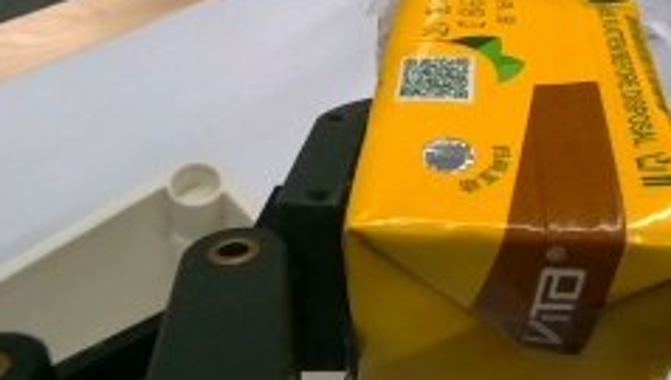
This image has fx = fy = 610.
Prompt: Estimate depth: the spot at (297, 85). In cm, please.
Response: 35.4 centimeters.

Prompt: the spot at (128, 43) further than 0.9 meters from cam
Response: No.

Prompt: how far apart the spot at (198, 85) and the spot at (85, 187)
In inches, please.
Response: 3.1 inches.

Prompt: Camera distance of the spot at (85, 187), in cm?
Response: 30.7 centimeters.

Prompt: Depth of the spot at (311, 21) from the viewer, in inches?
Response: 15.1 inches.

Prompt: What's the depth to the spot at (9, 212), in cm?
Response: 29.8 centimeters.

